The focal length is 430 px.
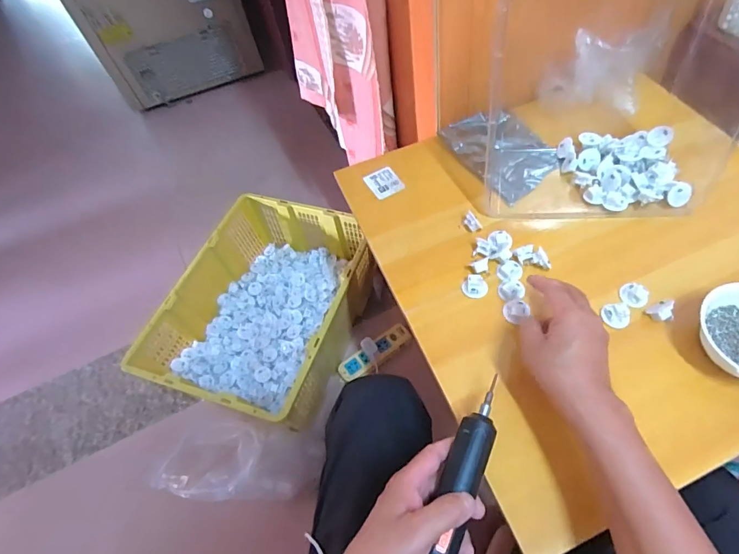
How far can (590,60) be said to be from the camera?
0.679m

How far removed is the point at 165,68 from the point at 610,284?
5.600 feet

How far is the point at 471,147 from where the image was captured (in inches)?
27.52

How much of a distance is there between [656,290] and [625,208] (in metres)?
0.128

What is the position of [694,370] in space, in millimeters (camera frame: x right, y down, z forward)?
(366, 105, 456)

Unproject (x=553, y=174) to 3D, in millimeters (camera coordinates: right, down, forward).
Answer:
(287, -159, 648)

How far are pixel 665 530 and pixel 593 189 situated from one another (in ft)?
1.462

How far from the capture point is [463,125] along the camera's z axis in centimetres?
71.7

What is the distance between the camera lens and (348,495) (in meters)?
0.506

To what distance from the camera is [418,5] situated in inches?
24.92

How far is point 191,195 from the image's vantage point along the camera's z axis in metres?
1.752

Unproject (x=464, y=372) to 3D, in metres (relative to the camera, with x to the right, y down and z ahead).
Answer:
(0.112, 0.112, 0.498)

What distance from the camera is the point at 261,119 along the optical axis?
1.792m

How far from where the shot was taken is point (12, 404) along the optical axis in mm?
1091

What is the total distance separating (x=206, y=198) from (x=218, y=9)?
0.674 meters

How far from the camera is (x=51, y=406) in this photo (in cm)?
108.1

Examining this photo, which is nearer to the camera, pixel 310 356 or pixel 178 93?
pixel 310 356

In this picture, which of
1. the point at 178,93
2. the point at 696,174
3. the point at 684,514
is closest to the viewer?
the point at 684,514

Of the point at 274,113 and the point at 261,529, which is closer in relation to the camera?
the point at 261,529

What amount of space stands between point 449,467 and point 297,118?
1643 millimetres

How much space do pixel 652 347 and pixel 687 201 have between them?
0.752 feet

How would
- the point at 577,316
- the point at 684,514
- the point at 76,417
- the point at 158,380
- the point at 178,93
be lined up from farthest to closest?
the point at 178,93 > the point at 76,417 > the point at 158,380 > the point at 577,316 > the point at 684,514
